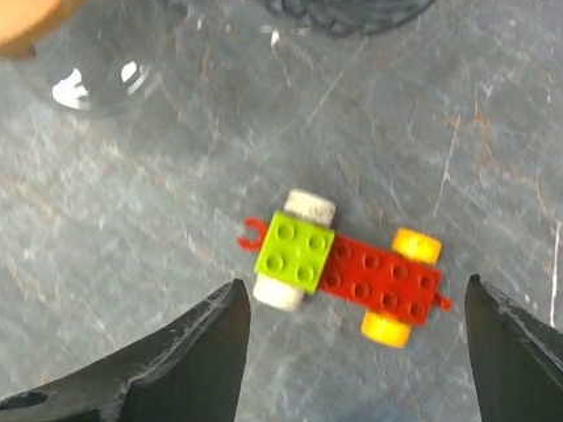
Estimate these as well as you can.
What's the straight distance from the spot at 65,267 over to the spot at 297,142? (Unit: mm)
About 146 mm.

Along the viewing direction, how far away is the spot at 392,253? (Unit: mm)
About 327 mm.

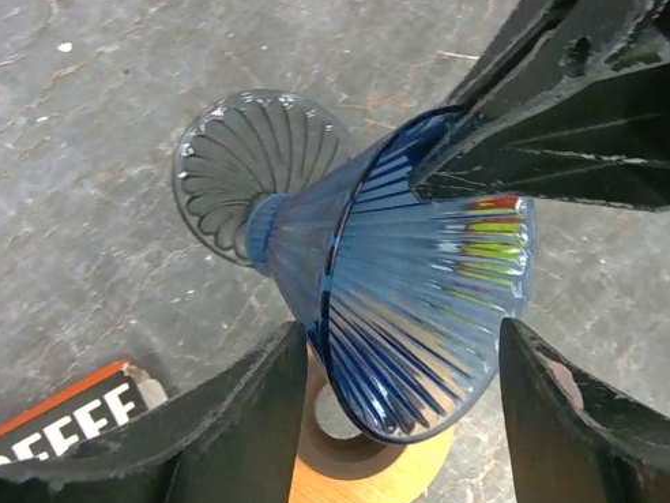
What's the straight distance from the spot at 478,175 over to the spot at 150,126? (Unit: mm)
About 322 mm.

Along the viewing direction, how far away is the spot at 86,289? (Unit: mm)
About 407 mm.

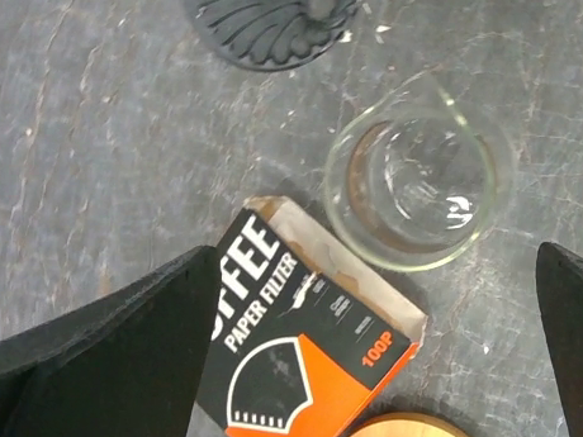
What's the straight distance from the spot at 70,29 over to the spot at 176,416? (Unit: mm)
About 403 mm.

Along the viewing direction, how far away is the spot at 3,160? (Unit: mm)
About 492 mm.

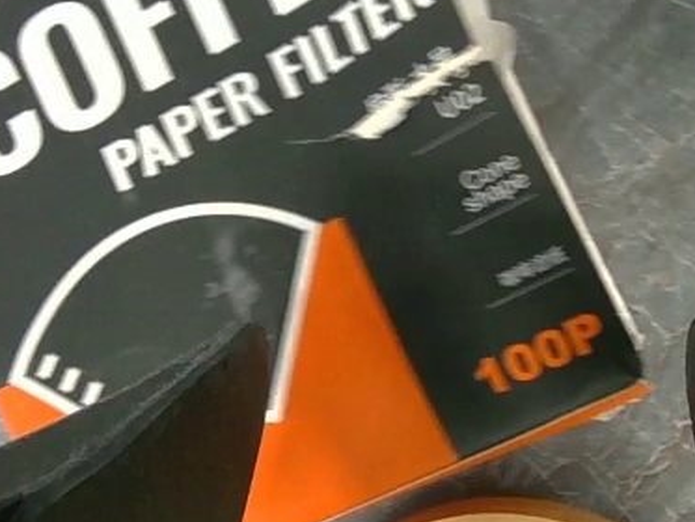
What's the straight distance from the spot at 129,157 over to the spot at 312,90? (Unit: mm)
About 43 mm.

Along the viewing direction, how far away is the spot at 129,157? (Unit: mm)
About 177 mm.

